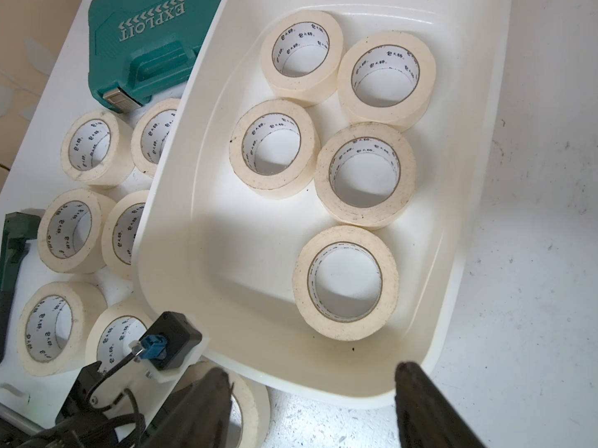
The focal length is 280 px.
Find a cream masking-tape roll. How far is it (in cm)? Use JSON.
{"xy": [391, 54], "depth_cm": 36.0}
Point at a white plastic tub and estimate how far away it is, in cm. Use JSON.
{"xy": [220, 242], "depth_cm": 38.2}
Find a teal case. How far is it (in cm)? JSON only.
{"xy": [148, 20], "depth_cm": 43.2}
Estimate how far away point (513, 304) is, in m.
0.294
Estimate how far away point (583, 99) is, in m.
0.320
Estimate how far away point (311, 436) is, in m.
0.311
